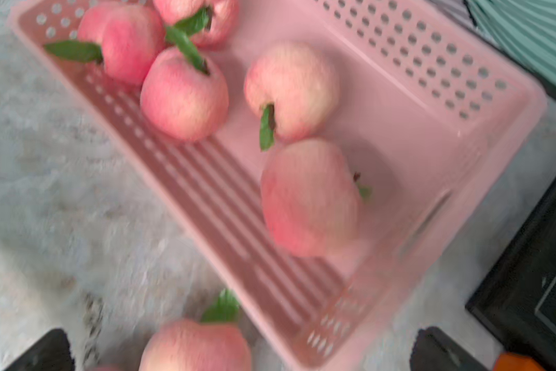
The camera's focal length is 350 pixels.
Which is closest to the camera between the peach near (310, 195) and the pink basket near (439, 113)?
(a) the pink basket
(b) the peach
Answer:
b
